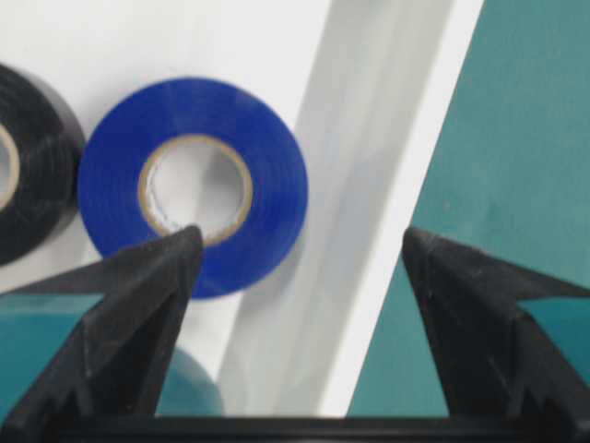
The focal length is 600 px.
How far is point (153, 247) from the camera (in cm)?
14.3
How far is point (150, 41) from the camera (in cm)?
20.9
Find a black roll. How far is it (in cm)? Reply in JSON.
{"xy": [37, 185], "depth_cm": 19.1}
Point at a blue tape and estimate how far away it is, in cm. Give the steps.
Pixel: (277, 194)
Edge pixels: (92, 135), (298, 232)
Span in the image = √((298 - 92)² + (232 - 135)²) = 228 px
True span ≈ 7.4 cm
Depth = focal length · true span / span in the image = 600 · 7.4 / 228 = 19.5 cm
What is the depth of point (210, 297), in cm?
20.1
